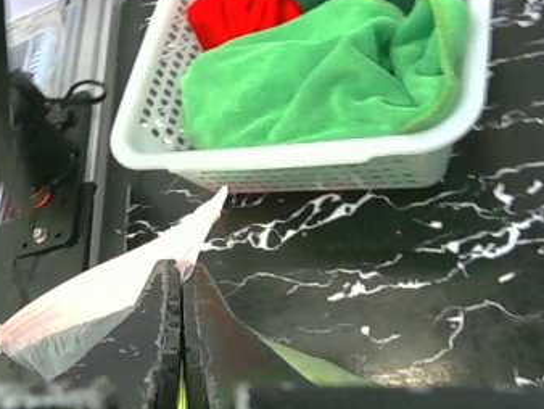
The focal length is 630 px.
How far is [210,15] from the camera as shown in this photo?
54.6 cm

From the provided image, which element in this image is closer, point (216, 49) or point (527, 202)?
point (527, 202)

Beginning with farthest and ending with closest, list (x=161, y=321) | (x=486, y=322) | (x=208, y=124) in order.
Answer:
(x=208, y=124) → (x=486, y=322) → (x=161, y=321)

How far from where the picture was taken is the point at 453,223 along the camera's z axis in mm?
455

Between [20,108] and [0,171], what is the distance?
27.5 cm

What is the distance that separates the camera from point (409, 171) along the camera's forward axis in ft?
1.434

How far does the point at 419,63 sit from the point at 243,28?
0.175m

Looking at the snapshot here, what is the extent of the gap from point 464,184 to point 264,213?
0.152 meters

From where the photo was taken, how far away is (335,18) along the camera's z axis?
46.7 centimetres

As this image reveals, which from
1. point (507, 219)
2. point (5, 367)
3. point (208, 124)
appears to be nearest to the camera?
point (507, 219)

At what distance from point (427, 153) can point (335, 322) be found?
0.131 meters

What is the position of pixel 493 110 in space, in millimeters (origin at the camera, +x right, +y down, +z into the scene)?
(163, -71, 491)

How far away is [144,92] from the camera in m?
0.498

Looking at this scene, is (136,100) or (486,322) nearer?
(486,322)

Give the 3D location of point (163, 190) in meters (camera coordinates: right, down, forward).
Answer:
(-0.100, -0.013, 0.570)

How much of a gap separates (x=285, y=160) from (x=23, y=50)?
539 mm

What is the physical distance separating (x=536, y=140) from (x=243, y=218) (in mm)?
222

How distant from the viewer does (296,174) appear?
46.0cm

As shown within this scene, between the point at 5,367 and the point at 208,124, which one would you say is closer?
the point at 208,124

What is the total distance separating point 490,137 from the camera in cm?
48.1

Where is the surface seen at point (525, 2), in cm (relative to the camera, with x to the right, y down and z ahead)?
(20.4, -16.4, 53.4)

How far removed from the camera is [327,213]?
496mm

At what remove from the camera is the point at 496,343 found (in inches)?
15.92
